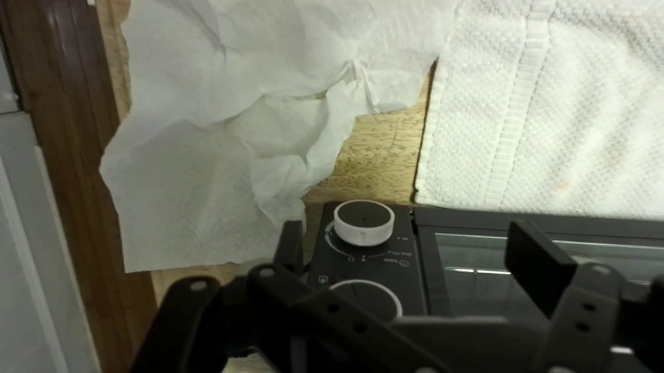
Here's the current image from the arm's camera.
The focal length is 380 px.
Which object has the greater depth, the bottom dial located at (364,223) or the top dial located at (371,299)? bottom dial
In this picture, how far from the camera is pixel (159,30) (cm)? Digits only. 29.4
Can you tell if pixel (539,164) is more than 20 centimetres away from the camera? Yes
